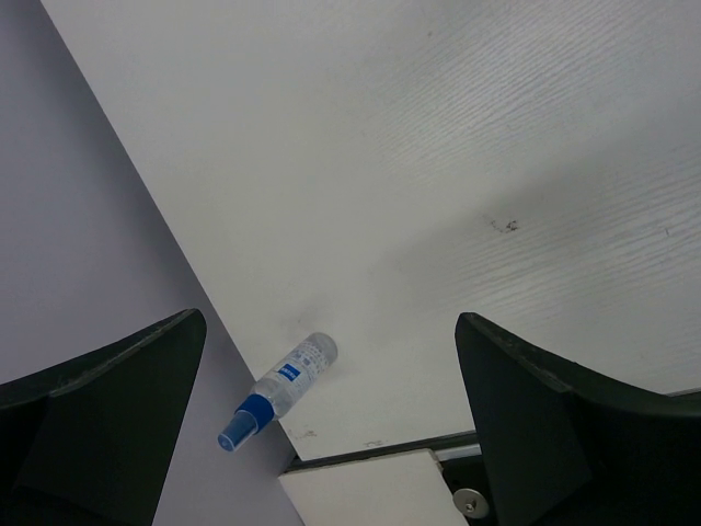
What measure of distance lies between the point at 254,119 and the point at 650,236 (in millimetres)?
280

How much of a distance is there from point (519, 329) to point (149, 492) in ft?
0.82

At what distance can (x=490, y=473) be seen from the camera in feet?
0.38

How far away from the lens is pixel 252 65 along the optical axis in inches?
12.63

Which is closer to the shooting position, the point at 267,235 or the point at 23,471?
the point at 23,471

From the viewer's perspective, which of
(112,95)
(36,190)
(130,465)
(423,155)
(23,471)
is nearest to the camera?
(23,471)

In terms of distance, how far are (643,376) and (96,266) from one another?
0.43 metres

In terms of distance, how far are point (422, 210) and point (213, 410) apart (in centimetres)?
28.2

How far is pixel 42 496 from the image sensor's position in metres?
0.07

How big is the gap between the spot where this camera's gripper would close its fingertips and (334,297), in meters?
0.20

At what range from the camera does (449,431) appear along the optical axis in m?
0.34

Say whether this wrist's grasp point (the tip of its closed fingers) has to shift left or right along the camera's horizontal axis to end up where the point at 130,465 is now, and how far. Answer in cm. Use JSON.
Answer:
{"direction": "left", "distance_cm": 4.5}

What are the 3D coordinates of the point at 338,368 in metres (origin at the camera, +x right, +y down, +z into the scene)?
(-0.006, 0.087, 0.376)

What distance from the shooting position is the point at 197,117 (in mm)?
360

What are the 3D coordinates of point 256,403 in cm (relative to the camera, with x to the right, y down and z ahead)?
(-6.2, 9.2, 29.4)

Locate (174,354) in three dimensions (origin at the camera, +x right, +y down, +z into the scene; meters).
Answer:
(-0.050, 0.025, 0.124)

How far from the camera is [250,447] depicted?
17.12 inches

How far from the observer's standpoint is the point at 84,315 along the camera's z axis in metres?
0.36

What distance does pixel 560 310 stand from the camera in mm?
277

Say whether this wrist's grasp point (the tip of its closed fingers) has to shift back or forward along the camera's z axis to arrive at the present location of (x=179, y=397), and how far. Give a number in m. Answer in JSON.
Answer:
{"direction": "back", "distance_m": 0.022}

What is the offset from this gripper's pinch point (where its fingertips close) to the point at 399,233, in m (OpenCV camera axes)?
(0.044, -0.043, 0.161)

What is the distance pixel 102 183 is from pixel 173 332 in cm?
36.0

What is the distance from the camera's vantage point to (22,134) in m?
0.37

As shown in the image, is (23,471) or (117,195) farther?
(117,195)

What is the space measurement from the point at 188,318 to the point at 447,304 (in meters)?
0.21

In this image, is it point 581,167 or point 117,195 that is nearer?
point 581,167

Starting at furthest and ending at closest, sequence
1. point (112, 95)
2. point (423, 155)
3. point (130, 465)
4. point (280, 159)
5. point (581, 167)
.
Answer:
point (112, 95)
point (280, 159)
point (423, 155)
point (581, 167)
point (130, 465)
